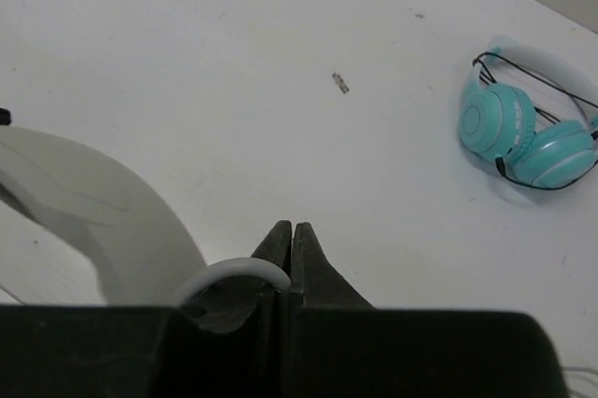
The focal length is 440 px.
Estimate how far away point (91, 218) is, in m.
0.12
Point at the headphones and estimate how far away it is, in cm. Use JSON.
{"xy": [548, 159], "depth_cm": 44.7}
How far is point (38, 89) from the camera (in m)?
0.47
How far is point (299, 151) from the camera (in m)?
0.48
